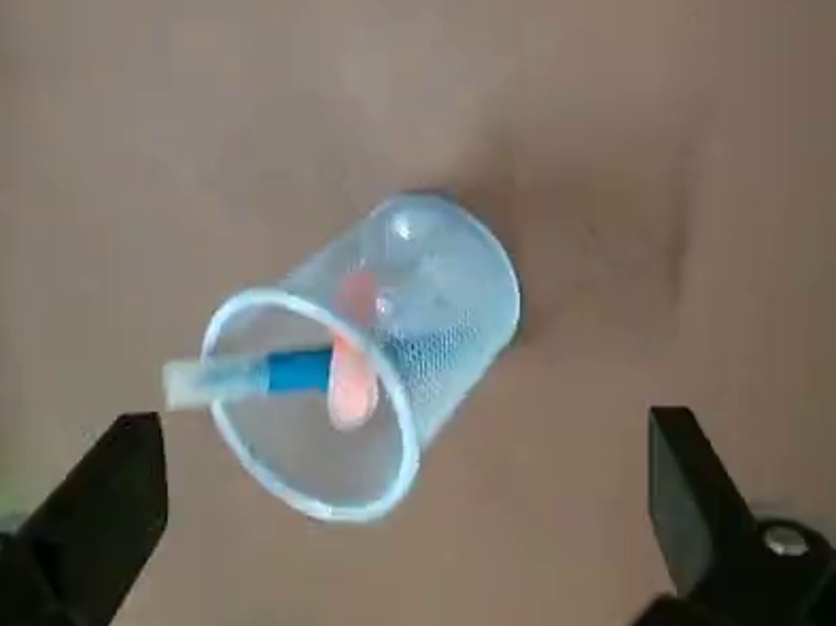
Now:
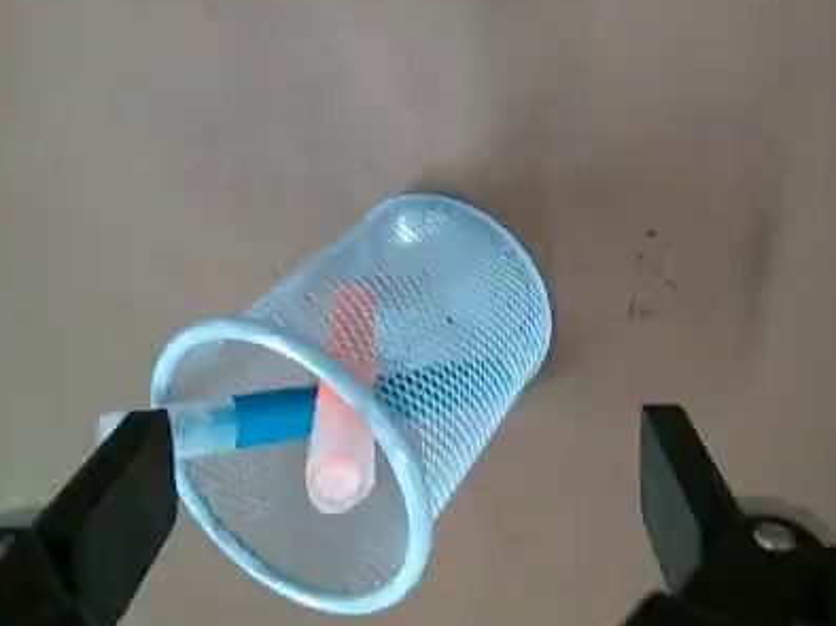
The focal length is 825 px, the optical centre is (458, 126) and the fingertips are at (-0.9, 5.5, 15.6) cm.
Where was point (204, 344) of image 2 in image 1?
[245, 309]
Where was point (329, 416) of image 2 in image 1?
[344, 363]
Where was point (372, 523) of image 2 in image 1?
[373, 455]
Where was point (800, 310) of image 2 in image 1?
[712, 285]
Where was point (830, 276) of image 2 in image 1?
[734, 257]
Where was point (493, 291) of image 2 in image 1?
[474, 279]
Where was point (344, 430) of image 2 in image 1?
[355, 372]
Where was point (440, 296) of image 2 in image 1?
[431, 282]
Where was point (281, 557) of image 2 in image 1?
[299, 478]
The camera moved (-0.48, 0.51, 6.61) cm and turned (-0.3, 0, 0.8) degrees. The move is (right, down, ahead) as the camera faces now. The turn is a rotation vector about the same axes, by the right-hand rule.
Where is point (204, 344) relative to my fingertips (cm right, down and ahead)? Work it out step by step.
Same point in image 1: (245, 309)
Lens distortion: small
Without the rotation = (245, 309) rotated by (0.3, 0, -0.8) degrees = (248, 307)
Parallax in x = 248 - 204 = 44 px
Pixels from centre = 248 - 458 = -210 px
Depth = (focal length * move right - pixels from centre * move ahead) / parallax = (825 * (-0.48) - (-210) * 6.61) / 44 = (-396 - (-1388.1)) / 44 = 992.1 / 44 = 22.5 cm
Right of the camera = (x - centre x) * depth / focal length = (204 - 458) * 22.5 / 825 = -6.9 cm
Down from the camera = (y - centre y) * depth / focal length = (344 - 126) * 22.5 / 825 = 5.9 cm
From the fingertips = (right, down, depth) - fingertips = (-6.9, 5.9, 22.5) - (-0.9, 5.5, 15.6) = (-6.0, 0.4, 6.9) cm
If I closed now, would that point be between the fingertips? no
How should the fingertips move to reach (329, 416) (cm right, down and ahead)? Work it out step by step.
Same point in image 1: (344, 363)
Lens distortion: small
Without the rotation = (344, 363) rotated by (0.3, 0, -0.8) degrees = (347, 360)
Parallax in y = 360 - 416 = -56 px
Pixels from centre = 360 - 126 = 234 px
Depth = (focal length * move down - pixels from centre * move ahead) / parallax = (825 * 0.51 - 234 * 6.61) / (-56) = (420.75 - 1546.74) / (-56) = -1125.99 / (-56) = 20.1 cm
Right of the camera = (x - centre x) * depth / focal length = (329 - 458) * 20.1 / 825 = -3.1 cm
Down from the camera = (y - centre y) * depth / focal length = (416 - 126) * 20.1 / 825 = 7.1 cm
From the fingertips = (right, down, depth) - fingertips = (-3.1, 7.1, 20.1) - (-0.9, 5.5, 15.6) = (-2.2, 1.6, 4.5) cm
If I closed now, would that point be between the fingertips? no
